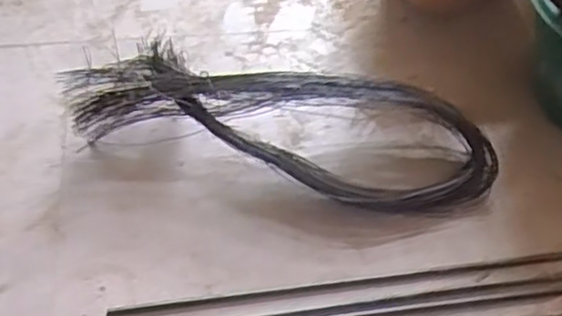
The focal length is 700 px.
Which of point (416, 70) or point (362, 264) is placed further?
point (416, 70)

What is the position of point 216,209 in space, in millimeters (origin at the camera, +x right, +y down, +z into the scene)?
(-69, 56, 746)

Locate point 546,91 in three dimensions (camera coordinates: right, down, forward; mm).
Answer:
(302, -76, 791)

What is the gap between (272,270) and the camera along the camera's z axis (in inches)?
28.00

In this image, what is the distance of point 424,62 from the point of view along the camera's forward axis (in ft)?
2.863

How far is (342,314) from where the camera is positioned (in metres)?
0.678

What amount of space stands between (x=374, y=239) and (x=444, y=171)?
0.386 feet

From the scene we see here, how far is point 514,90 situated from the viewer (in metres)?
0.853

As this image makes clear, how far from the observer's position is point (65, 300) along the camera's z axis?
684mm

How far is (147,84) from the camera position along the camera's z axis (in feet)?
2.479

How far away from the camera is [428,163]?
2.517ft

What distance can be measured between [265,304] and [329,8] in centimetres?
41.7

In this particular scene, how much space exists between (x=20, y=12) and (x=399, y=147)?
0.507 m

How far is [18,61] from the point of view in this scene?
33.73 inches

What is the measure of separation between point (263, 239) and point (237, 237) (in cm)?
2.8

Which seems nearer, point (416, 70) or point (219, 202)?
point (219, 202)

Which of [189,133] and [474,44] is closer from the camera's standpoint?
[189,133]

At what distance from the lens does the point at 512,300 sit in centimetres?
68.5

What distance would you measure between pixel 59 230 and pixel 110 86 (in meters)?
0.161

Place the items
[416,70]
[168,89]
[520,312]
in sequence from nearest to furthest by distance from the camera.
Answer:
[520,312], [168,89], [416,70]

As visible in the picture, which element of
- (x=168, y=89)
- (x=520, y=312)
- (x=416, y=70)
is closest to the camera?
(x=520, y=312)

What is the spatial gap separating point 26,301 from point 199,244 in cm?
17.7

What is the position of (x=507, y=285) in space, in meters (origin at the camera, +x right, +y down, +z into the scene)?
(0.229, 0.129, 0.692)
